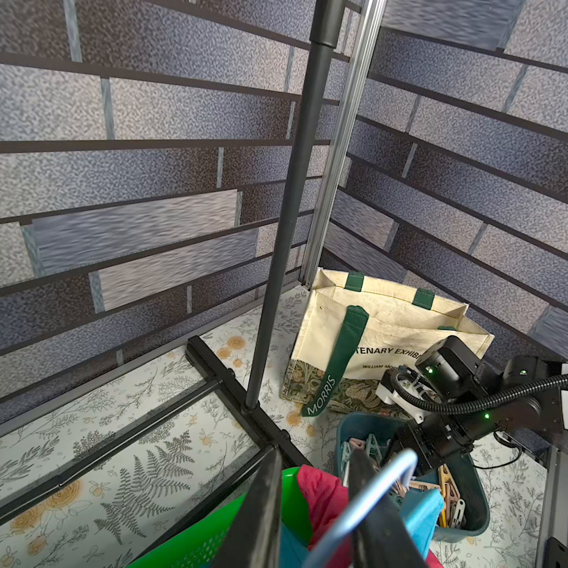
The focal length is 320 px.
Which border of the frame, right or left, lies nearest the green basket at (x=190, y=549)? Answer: left
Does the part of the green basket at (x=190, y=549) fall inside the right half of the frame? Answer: no
